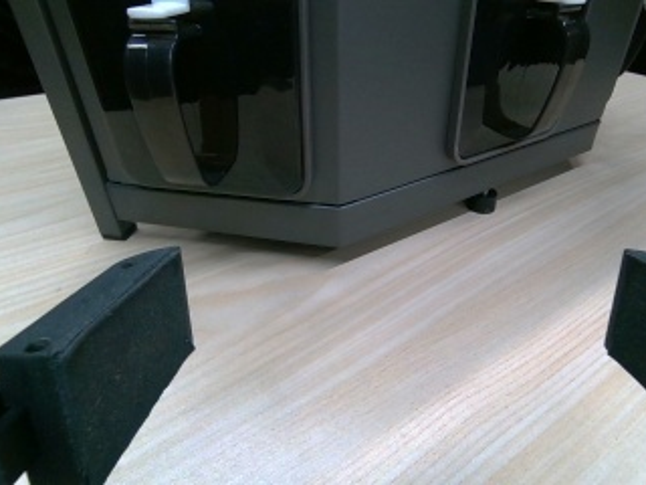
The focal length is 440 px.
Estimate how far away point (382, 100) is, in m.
0.212
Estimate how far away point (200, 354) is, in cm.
19.3
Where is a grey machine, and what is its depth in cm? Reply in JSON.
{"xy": [374, 112], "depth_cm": 21.3}
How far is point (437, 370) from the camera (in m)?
0.194
